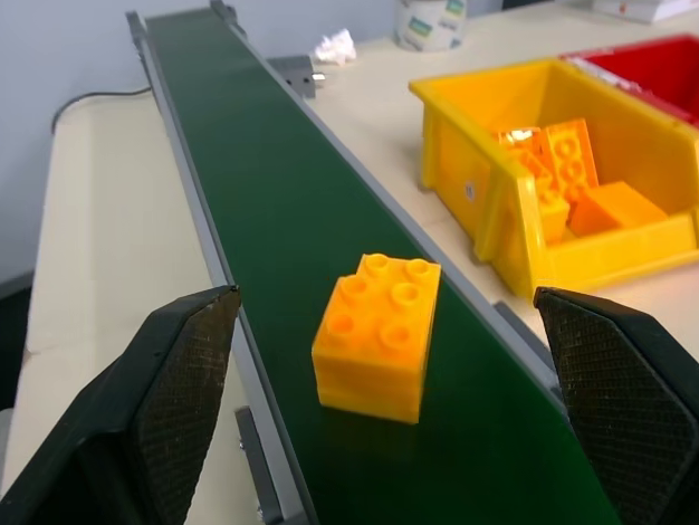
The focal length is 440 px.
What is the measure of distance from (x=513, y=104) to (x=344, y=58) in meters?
0.266

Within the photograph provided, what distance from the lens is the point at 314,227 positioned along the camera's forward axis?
0.617ft

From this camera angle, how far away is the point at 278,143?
249mm

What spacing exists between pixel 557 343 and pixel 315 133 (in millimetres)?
194

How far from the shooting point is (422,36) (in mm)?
530

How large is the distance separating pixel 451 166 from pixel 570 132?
85 millimetres

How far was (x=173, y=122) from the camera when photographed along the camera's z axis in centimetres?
28.1

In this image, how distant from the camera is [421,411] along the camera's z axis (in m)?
0.123

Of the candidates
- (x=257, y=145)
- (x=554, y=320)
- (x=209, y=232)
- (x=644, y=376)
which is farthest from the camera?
(x=257, y=145)

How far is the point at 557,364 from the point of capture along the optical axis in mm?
97

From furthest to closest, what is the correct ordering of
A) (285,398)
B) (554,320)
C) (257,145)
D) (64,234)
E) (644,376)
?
(64,234), (257,145), (285,398), (554,320), (644,376)

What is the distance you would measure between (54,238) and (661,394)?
36.8 centimetres

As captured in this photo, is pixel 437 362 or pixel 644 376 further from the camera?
pixel 437 362

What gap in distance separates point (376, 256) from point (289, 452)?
6.1 centimetres

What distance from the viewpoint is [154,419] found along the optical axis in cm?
6.1

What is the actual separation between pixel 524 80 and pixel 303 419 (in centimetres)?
29.8

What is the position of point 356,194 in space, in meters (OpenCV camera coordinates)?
(0.003, -0.031, 0.205)

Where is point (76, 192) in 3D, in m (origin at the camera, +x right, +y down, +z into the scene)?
(-0.225, -0.058, 0.360)

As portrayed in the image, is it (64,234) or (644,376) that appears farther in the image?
(64,234)

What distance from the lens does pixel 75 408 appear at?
6.0cm

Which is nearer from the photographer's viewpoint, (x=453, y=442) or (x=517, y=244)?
(x=453, y=442)

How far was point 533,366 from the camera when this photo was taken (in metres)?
0.131

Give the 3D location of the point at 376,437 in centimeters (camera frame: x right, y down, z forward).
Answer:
(0.7, 4.7, 11.8)
